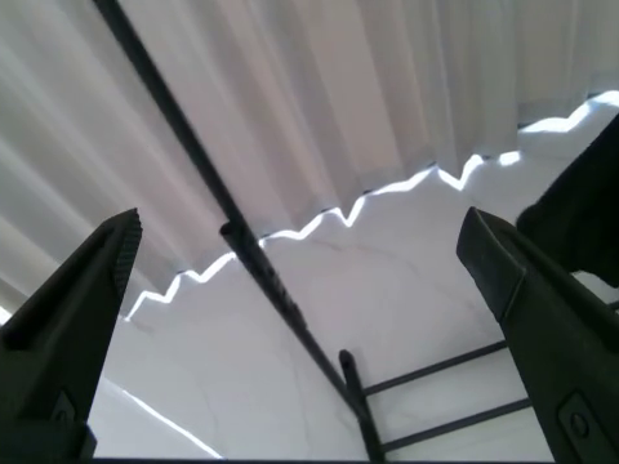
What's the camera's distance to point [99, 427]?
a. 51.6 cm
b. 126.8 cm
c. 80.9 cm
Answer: b.
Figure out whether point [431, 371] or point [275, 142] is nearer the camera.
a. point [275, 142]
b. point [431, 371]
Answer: b.
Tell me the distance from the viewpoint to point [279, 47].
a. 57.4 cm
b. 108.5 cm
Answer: b.
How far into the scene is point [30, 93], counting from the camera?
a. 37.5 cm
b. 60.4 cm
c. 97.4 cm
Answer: c.
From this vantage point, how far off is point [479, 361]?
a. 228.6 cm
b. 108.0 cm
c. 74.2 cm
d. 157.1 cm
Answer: b.
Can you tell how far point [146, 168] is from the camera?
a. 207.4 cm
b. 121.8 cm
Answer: b.
